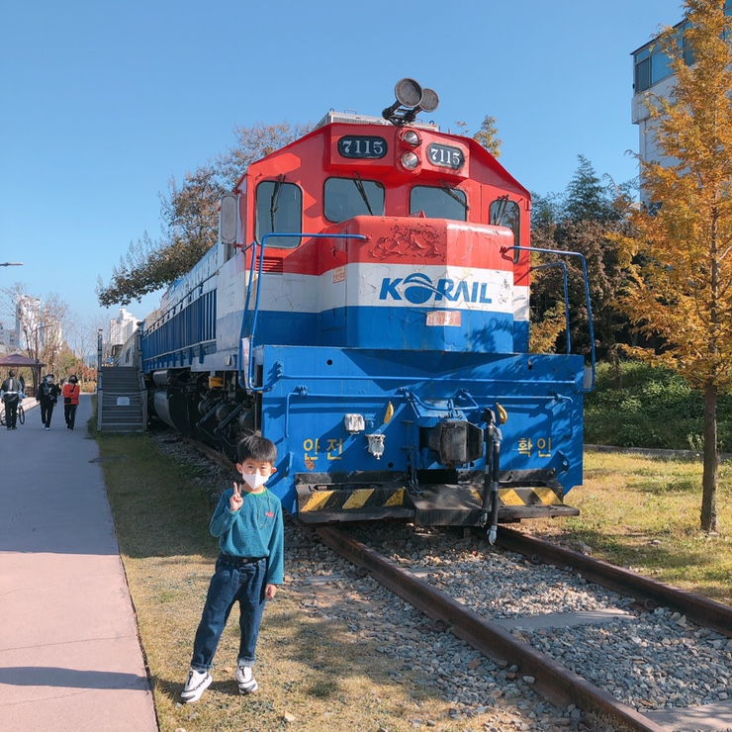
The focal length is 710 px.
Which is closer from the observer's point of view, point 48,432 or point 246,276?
point 246,276

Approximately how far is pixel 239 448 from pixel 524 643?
1.90m

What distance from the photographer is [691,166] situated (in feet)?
22.7

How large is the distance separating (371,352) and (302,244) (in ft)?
4.53

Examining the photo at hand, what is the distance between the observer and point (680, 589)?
5.00 metres

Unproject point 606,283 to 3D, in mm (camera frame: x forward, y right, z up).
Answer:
(17812, 6028, 2067)

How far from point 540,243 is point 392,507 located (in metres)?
14.4

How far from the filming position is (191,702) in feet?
11.5

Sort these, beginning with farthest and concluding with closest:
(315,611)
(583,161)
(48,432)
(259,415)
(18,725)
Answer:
(583,161), (48,432), (259,415), (315,611), (18,725)

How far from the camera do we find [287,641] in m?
4.32

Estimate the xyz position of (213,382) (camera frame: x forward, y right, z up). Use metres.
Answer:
(8.48, -1.82, -0.19)

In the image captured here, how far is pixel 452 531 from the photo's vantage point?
6.93 metres

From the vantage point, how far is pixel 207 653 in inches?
140

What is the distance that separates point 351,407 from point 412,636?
215 cm

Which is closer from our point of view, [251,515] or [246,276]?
[251,515]

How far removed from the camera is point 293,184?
6.77 metres

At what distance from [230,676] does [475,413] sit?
3.25 m

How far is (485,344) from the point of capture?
6543 mm

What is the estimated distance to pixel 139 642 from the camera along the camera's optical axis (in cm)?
425

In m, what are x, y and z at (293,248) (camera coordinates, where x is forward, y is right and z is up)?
(6.81, -0.70, 1.12)

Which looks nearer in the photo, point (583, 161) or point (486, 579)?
point (486, 579)

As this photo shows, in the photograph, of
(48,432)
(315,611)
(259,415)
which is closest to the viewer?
(315,611)

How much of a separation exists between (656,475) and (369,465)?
6139 millimetres
